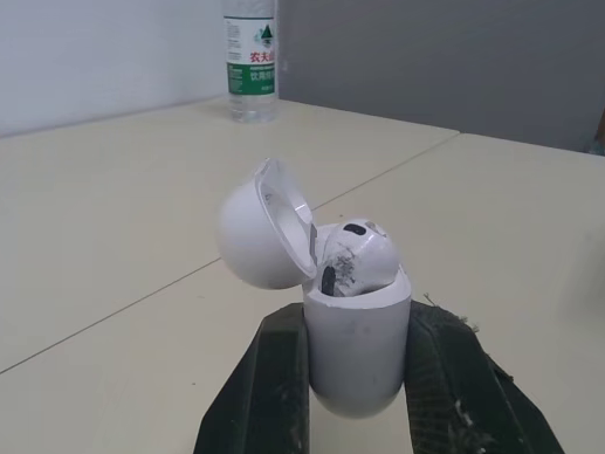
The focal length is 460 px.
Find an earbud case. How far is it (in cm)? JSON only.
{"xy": [352, 351], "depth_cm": 8.0}
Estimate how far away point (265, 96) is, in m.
0.609
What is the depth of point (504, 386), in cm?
6.7
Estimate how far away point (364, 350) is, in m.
0.080
